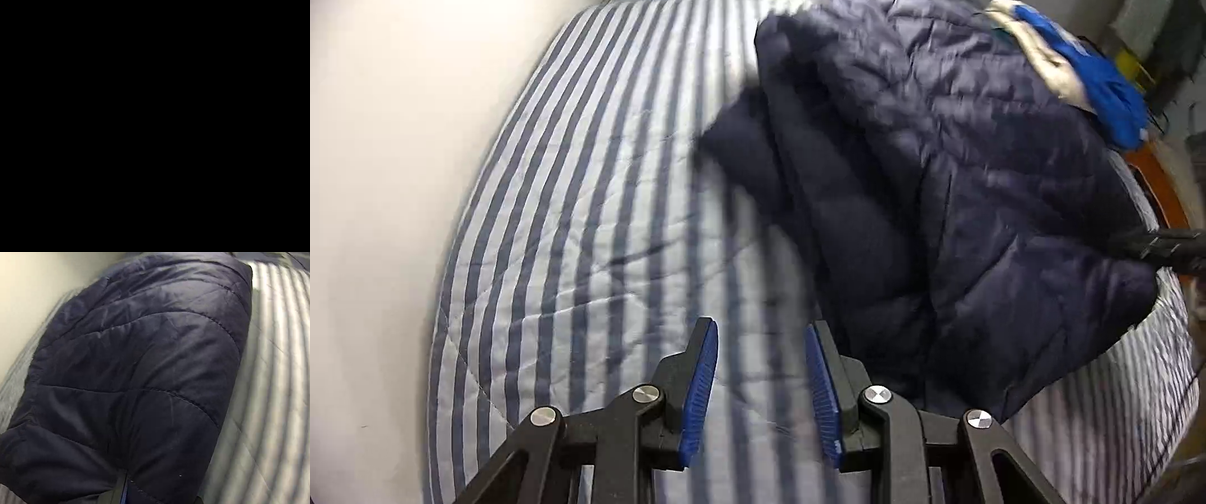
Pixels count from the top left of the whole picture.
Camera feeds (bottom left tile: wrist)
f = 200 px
<question>The jacket at (140, 366) or the surface at (209, 407), farther from camera?
1) the surface at (209, 407)
2) the jacket at (140, 366)</question>
<answer>2)</answer>
<question>Say the depth of the surface at (240, 329).
1) 15.3 centimeters
2) 31.0 centimeters
3) 62.6 centimeters</question>
<answer>1)</answer>
<question>I need to know which of the surface at (116, 292) and the surface at (121, 418) is farther from the camera.
1) the surface at (116, 292)
2) the surface at (121, 418)</question>
<answer>1)</answer>
<question>How far from the camera would you say the surface at (193, 385) is?
1) 5.0 centimeters
2) 7.6 centimeters
3) 16.9 centimeters
4) 11.3 centimeters</question>
<answer>4)</answer>
<question>What is the depth value of the surface at (155, 374)?
1) 5.8 centimeters
2) 12.4 centimeters</question>
<answer>2)</answer>
<question>Please report the distance between the lens and the surface at (96, 288).
1) 47.0 centimeters
2) 23.4 centimeters</question>
<answer>2)</answer>
<question>How far is the jacket at (140, 366) located from the surface at (240, 329)?
1) 4.1 centimeters
2) 19.1 centimeters
3) 8.8 centimeters
4) 1.9 centimeters</question>
<answer>3)</answer>
